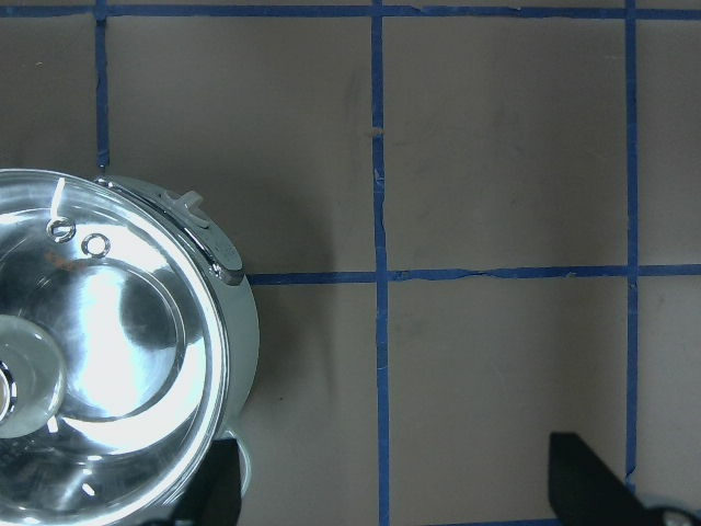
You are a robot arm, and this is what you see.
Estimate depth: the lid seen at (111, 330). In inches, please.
16.1 in
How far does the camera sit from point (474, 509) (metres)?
0.471 m
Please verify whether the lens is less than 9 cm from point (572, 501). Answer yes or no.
no
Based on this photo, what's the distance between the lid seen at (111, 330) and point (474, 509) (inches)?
14.2 in
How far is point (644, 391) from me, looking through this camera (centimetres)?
47.7 cm
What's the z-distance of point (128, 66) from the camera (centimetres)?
44.0 cm
